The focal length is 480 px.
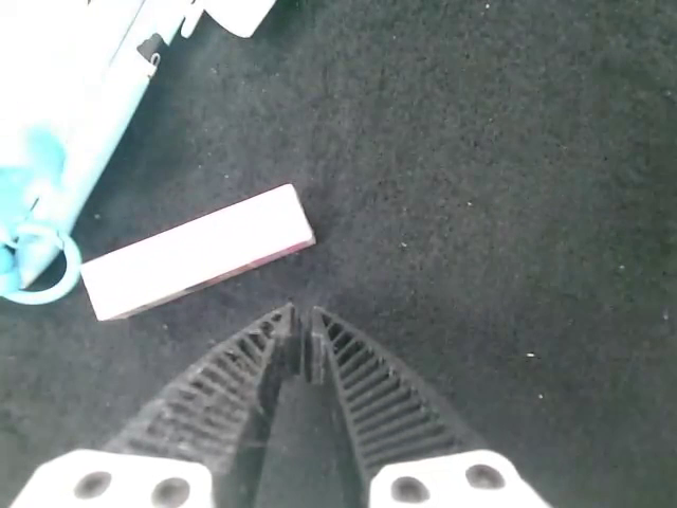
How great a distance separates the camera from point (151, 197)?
0.575 ft

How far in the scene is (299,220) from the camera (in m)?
0.16

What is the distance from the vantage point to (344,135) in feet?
0.57

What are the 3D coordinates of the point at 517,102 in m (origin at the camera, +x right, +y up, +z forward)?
(0.066, 0.052, 0.171)

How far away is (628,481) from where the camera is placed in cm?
16.2

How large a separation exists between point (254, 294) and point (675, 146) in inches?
6.15

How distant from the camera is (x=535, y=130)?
170mm

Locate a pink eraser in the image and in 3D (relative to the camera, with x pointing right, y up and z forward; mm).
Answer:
(196, 268), at (-44, -7, 156)

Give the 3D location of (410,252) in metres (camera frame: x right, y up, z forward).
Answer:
(0.028, -0.002, 0.170)

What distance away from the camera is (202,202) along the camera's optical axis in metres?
0.17

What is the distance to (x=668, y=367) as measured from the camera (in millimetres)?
163

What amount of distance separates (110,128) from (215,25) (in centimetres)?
5.4

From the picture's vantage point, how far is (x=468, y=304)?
16.8cm

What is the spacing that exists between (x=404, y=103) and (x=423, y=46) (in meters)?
0.02

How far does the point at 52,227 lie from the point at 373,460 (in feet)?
0.45
